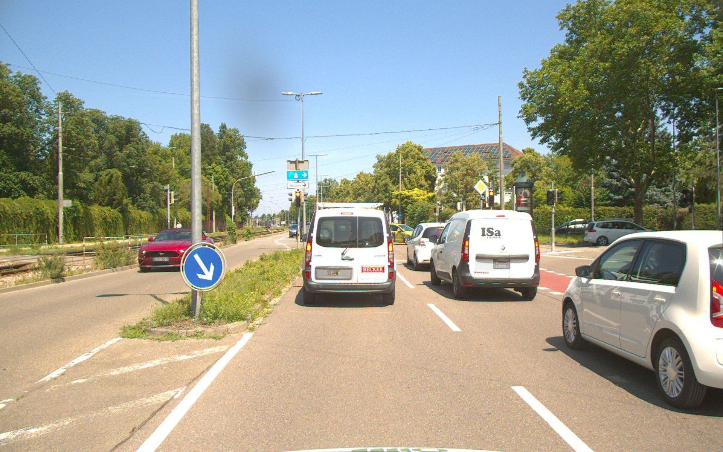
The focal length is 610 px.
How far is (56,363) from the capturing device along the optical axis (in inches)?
263

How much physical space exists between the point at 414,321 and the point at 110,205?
58.4 metres

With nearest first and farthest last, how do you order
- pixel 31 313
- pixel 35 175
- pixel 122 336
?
pixel 122 336
pixel 31 313
pixel 35 175

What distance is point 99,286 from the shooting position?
1566 cm

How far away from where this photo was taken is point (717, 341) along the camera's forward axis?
4.90 m

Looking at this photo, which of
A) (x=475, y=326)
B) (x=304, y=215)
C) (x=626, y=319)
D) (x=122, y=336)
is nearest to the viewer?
(x=626, y=319)

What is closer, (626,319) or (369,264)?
(626,319)

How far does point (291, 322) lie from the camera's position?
30.9 feet

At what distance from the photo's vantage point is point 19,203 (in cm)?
4227

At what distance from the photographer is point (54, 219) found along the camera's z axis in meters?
46.7

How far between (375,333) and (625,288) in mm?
3481

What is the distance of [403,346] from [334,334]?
1.24 metres

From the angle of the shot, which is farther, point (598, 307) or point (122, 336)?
point (122, 336)

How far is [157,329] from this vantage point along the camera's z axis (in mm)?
8283

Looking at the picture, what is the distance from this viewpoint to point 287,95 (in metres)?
35.2

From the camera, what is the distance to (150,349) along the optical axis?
749cm

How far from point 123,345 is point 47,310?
462 cm

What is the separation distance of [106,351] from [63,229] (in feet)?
149

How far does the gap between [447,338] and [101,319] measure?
5.68 m

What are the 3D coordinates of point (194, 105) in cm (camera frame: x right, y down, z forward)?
(-262, -169, 922)

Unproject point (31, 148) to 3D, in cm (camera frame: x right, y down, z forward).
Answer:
(-2582, -541, 4666)

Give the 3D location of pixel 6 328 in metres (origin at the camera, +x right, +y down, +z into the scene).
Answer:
(-5.47, 1.53, 9.21)

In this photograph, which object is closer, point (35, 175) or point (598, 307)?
point (598, 307)
